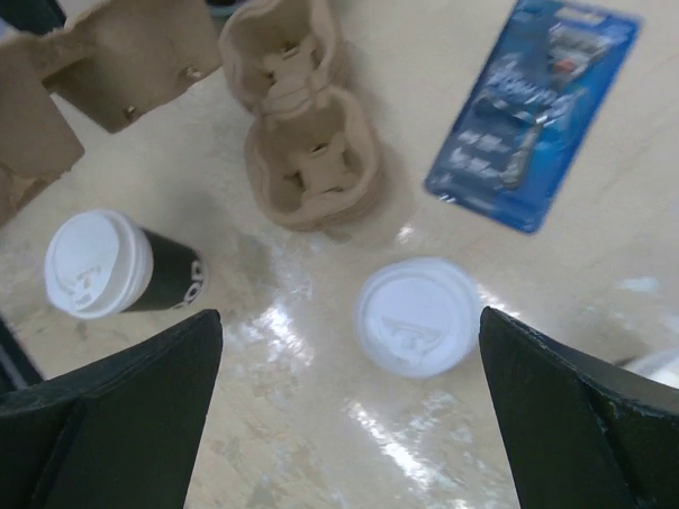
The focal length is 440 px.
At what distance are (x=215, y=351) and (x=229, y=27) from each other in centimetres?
34.5

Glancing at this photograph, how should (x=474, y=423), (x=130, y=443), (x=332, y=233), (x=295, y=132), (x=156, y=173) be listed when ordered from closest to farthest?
(x=130, y=443) < (x=474, y=423) < (x=295, y=132) < (x=332, y=233) < (x=156, y=173)

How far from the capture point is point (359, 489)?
364 millimetres

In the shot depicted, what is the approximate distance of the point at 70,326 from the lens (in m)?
0.493

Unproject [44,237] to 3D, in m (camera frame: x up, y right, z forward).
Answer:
(0.020, -0.347, 0.528)

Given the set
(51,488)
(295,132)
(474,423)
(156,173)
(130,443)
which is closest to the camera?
(51,488)

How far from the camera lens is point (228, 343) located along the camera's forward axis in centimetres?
42.6

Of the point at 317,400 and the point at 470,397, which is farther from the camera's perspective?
the point at 317,400

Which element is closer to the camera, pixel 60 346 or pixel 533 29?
pixel 533 29

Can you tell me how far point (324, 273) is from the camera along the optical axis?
406 mm

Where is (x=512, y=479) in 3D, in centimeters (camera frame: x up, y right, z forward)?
(-17.2, 13.2, 32.8)

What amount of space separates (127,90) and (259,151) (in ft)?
0.483

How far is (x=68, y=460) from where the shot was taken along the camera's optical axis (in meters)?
0.070

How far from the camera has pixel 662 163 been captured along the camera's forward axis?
0.332 m

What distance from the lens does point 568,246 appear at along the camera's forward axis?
34.4 centimetres

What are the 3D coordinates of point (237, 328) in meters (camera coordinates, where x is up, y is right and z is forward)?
(-0.071, -0.097, 0.425)

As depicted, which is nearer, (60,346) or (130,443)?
(130,443)

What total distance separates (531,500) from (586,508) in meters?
0.028

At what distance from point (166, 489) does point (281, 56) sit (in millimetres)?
396

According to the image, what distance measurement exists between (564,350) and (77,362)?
518mm

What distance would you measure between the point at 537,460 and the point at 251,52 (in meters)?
0.407

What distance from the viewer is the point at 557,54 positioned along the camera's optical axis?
0.362m

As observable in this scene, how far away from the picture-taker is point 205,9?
232 millimetres
